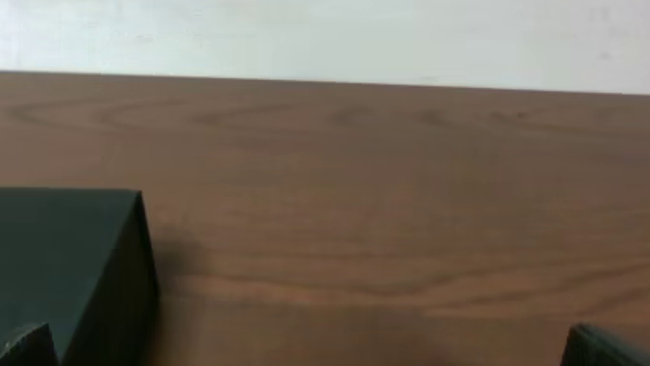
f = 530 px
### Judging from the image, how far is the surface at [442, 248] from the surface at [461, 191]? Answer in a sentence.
The segment joining the surface at [442, 248] and the surface at [461, 191] has a length of 7.8 centimetres.

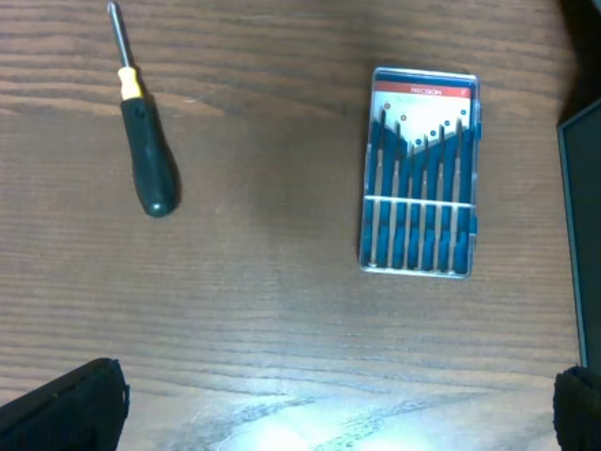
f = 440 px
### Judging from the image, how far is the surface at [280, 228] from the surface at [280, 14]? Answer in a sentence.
The segment joining the surface at [280, 228] and the surface at [280, 14] has a length of 14.7 centimetres.

